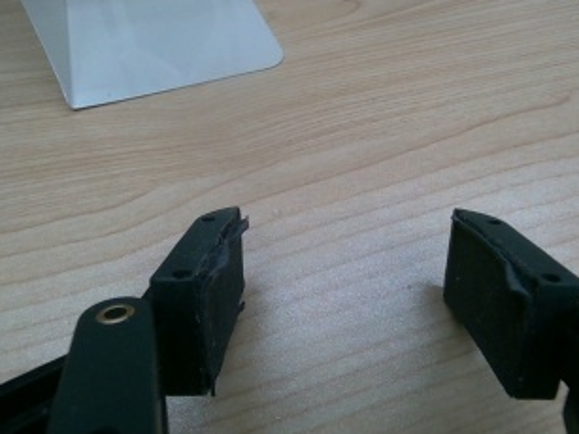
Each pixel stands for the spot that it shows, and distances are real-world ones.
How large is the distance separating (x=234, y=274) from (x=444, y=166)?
0.268ft

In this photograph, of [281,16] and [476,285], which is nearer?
[476,285]

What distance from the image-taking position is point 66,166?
0.137 metres

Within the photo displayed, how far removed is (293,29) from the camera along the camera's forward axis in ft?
0.601

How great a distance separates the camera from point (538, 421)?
88 mm

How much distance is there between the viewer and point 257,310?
0.105 meters

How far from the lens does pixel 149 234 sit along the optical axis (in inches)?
4.74

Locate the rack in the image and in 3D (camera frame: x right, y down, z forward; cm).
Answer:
(149, 38), at (-6.1, -7.8, 17.9)

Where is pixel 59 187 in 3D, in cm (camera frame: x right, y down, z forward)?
(-7.3, -0.9, 13.2)

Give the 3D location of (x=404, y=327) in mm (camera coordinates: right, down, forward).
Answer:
(29, 28, 101)

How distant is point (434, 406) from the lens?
90 mm

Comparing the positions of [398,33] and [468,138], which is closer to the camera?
[468,138]

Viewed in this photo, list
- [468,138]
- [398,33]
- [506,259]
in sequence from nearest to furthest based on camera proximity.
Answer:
1. [506,259]
2. [468,138]
3. [398,33]

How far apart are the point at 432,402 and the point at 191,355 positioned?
0.056 meters

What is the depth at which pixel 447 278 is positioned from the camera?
0.102 m

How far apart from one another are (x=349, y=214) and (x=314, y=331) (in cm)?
3.8

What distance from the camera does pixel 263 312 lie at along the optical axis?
0.105 m

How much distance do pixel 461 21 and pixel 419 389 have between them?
0.548 feet
